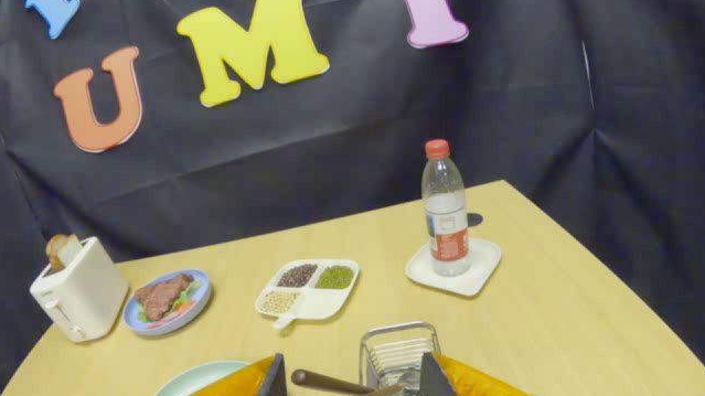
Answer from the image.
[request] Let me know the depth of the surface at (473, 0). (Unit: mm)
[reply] 771 mm
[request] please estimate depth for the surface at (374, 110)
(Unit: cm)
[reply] 90 cm
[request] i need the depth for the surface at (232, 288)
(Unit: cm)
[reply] 63 cm
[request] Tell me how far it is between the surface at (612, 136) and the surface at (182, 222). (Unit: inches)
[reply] 49 in
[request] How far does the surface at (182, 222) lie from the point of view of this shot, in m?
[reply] 0.95 m
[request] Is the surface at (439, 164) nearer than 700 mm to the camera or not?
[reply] yes
